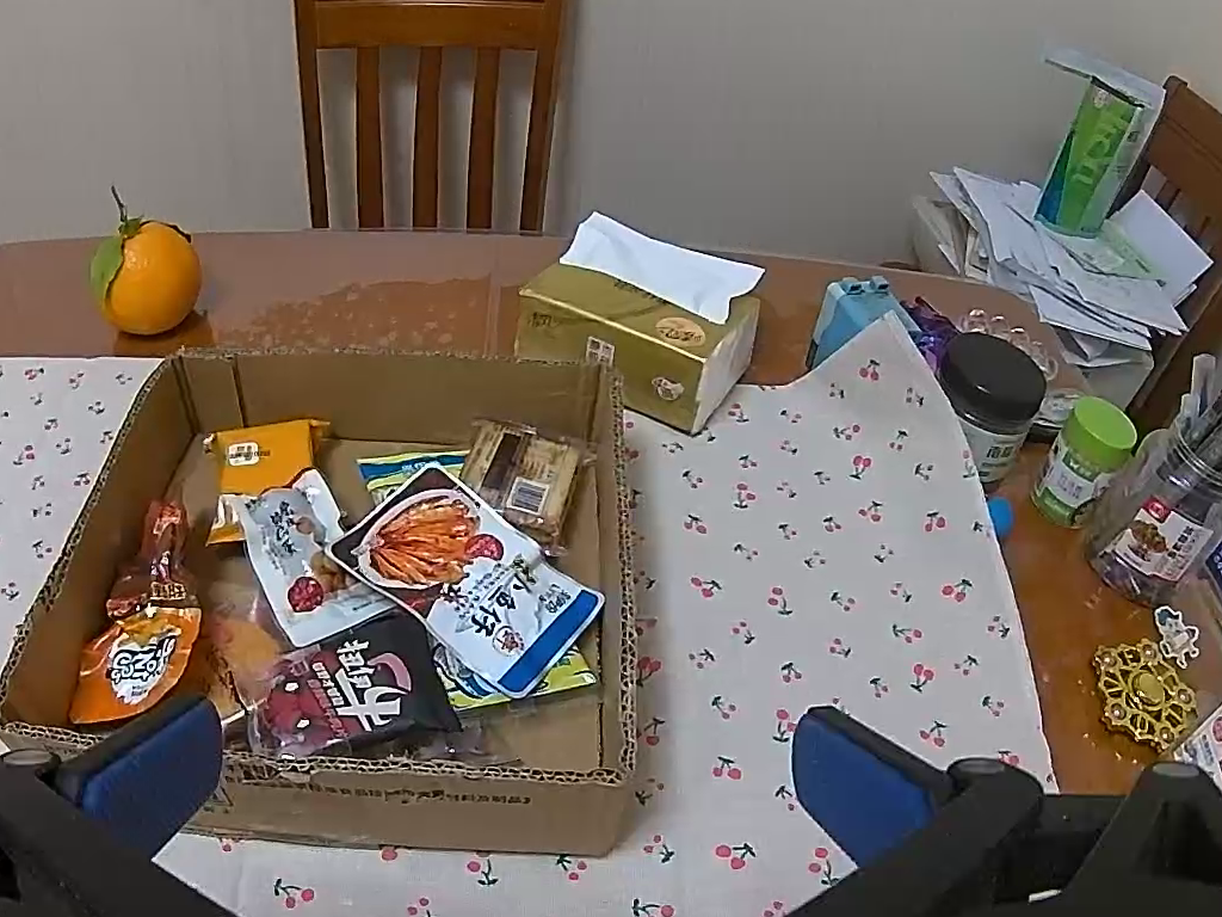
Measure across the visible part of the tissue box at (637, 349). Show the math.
Real size ≈ 14.8 cm
Edges: (517, 330), (744, 367)
Apparent size = sqrt((744 - 517)^2 + (367 - 330)^2) = 230 px
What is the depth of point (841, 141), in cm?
125.3
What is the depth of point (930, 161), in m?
1.256
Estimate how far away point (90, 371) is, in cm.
57.1
